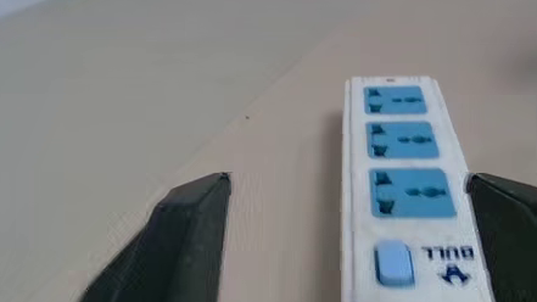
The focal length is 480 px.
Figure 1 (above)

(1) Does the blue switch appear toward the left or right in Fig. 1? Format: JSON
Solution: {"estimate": "right"}
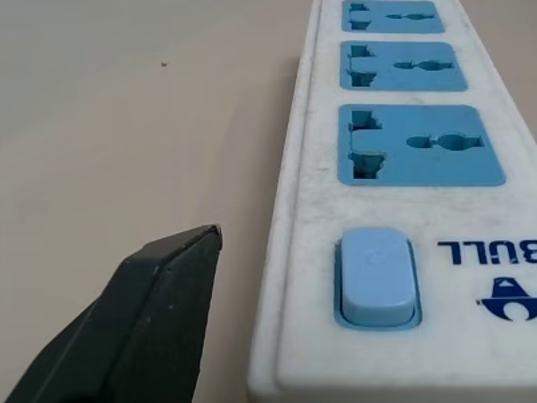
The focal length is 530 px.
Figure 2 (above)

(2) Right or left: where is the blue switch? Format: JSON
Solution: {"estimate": "right"}
